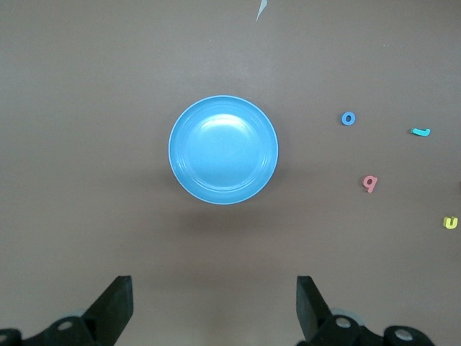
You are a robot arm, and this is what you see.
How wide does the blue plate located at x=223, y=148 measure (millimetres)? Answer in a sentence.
The estimated width of the blue plate located at x=223, y=148 is 196 millimetres.

